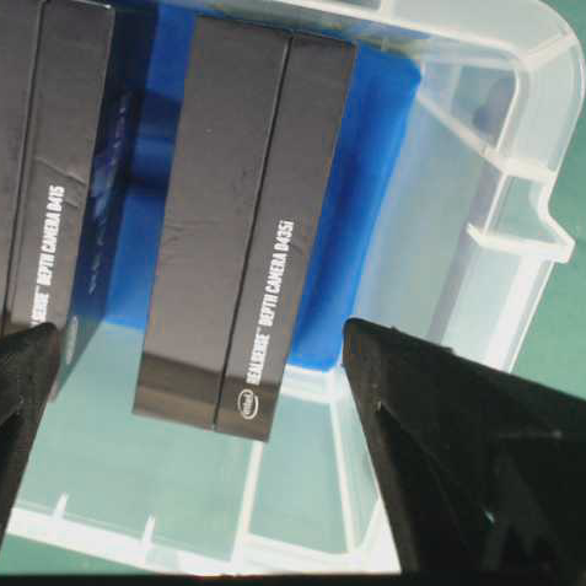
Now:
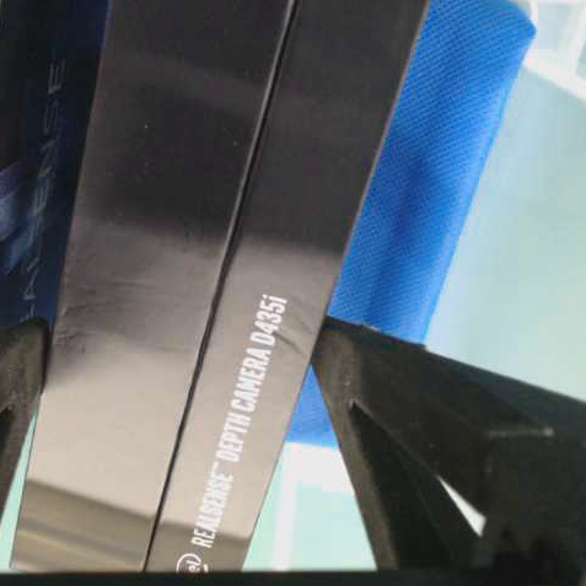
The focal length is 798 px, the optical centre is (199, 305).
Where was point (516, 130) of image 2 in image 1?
[410, 138]
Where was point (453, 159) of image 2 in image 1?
[376, 158]
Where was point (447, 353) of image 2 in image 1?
[373, 284]
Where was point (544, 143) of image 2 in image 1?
[421, 143]
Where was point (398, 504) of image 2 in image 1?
on the gripper
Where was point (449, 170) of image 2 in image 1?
[373, 165]
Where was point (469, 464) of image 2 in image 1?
on the gripper
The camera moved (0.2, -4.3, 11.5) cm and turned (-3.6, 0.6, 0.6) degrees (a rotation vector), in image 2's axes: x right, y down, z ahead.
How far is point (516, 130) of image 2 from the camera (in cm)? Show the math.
Match in image 1: (410, 138)
Lens distortion: small
With the camera's turn undone = (410, 138) rotated by (3.6, -0.6, -0.6) degrees = (402, 83)
Parallax in x = 402 - 516 = -114 px
Pixels from centre = 402 - 199 = 203 px
Depth = (focal length * move right - pixels from centre * move ahead) / parallax = (798 * 0.2 - 203 * 11.5) / (-114) = (159.6 - 2334.5) / (-114) = -2174.9 / (-114) = 19.1 cm
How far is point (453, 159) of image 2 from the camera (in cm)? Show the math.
Match in image 1: (376, 158)
Lens distortion: small
With the camera's turn undone = (376, 158) rotated by (3.6, -0.6, -0.6) degrees = (368, 104)
Parallax in x = 368 - 453 = -85 px
Pixels from centre = 368 - 199 = 169 px
Depth = (focal length * move right - pixels from centre * move ahead) / parallax = (798 * 0.2 - 169 * 11.5) / (-85) = (159.6 - 1943.5) / (-85) = -1783.9 / (-85) = 21.0 cm
